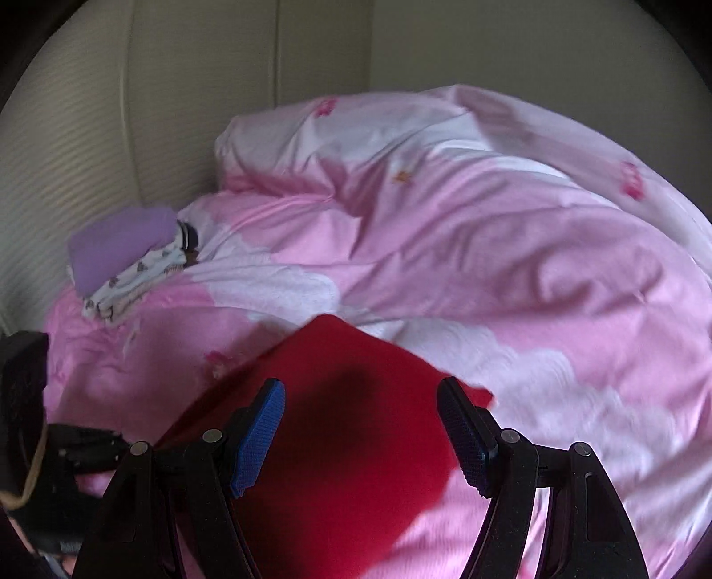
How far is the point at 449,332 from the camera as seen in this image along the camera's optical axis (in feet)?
0.789

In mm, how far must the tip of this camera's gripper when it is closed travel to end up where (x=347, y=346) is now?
47

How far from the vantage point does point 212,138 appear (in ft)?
3.461

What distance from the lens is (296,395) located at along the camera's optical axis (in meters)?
0.146

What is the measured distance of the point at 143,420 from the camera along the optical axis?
0.199m

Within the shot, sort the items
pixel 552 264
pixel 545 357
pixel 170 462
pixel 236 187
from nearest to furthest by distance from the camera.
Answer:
pixel 170 462
pixel 545 357
pixel 552 264
pixel 236 187

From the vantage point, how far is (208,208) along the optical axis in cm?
49.5

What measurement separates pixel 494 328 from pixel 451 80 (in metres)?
2.083

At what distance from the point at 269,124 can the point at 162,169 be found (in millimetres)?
858

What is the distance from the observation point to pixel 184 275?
0.363 meters

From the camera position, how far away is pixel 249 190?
57.0cm

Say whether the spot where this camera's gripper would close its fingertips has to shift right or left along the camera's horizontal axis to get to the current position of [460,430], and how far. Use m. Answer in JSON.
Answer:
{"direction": "right", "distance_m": 0.033}

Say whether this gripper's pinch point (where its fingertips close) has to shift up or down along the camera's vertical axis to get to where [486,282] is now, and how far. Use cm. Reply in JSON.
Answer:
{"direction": "up", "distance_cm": 6.4}

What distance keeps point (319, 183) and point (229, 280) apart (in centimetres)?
25.9

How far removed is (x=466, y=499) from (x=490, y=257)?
0.255 metres

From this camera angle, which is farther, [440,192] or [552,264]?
[440,192]

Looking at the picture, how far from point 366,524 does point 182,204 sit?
1.489 metres

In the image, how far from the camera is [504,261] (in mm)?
280

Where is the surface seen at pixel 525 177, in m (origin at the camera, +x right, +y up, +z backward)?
(0.218, 0.170, -0.284)

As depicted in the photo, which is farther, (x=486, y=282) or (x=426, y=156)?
(x=426, y=156)

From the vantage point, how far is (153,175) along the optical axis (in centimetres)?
89.3

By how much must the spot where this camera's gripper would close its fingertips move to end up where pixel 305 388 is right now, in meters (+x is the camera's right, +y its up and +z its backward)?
(-0.032, -0.010, -0.020)

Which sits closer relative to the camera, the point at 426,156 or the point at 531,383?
the point at 531,383

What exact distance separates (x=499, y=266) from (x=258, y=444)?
0.295m

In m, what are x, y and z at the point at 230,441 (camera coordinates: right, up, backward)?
(-0.039, -0.041, -0.069)

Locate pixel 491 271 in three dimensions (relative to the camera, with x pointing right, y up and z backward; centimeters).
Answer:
(15.0, 4.1, -28.8)

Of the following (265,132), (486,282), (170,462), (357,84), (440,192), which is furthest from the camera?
(357,84)
